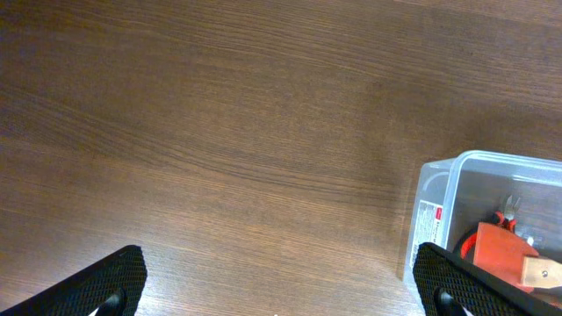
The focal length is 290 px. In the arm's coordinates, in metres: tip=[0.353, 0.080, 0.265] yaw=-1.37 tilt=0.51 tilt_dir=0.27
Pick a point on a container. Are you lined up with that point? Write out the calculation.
Container: at (467, 183)
Going straight down, the gripper lands at: (289, 194)
Gap right in the image ~ 0.229 m
Gap up in the image ~ 0.017 m
Image right, in the arm's axes = (cos(yaw), sin(yaw)) = (cos(-1.37), sin(-1.37)) = (0.199, -0.980)
Image up, in the arm's axes = (-sin(yaw), cos(yaw)) = (0.980, 0.199)
Move = gap right * image right + gap up * image up = 0.229 * (0.199, -0.980) + 0.017 * (0.980, 0.199) = (0.062, -0.221) m
New position = tip + move = (0.353, 0.080) + (0.062, -0.221) = (0.415, -0.141) m
Length of the move = sqrt(0.062**2 + (-0.221)**2) = 0.230 m
Lined up (within 0.02 m)? 0.230 >= 0.02, so no
